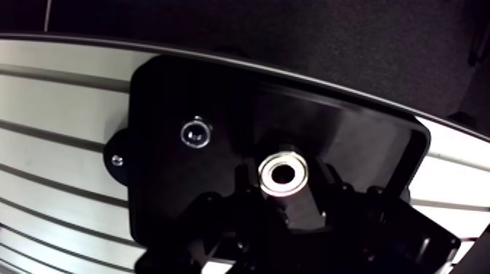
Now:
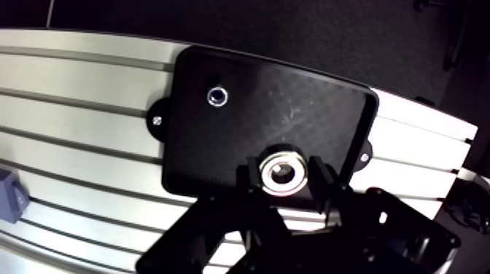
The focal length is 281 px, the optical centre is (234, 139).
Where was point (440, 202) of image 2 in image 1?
[473, 242]
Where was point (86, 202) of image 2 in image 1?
[55, 236]
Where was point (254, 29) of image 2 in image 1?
[268, 13]
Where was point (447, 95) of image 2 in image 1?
[470, 91]
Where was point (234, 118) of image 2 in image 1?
[223, 160]
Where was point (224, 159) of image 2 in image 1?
hidden
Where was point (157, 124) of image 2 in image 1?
[118, 164]
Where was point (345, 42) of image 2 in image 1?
[366, 30]
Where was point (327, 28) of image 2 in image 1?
[348, 14]
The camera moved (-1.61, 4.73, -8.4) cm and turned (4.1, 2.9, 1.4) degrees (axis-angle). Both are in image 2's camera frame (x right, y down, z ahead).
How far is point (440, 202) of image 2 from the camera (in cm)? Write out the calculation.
Same point in image 1: (473, 242)
Lens distortion: too large to triangulate
Estimated depth ≈ 33.7 cm
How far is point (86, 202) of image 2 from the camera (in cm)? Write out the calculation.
Same point in image 1: (55, 236)
Lens distortion: too large to triangulate
Estimated depth ≈ 30.9 cm
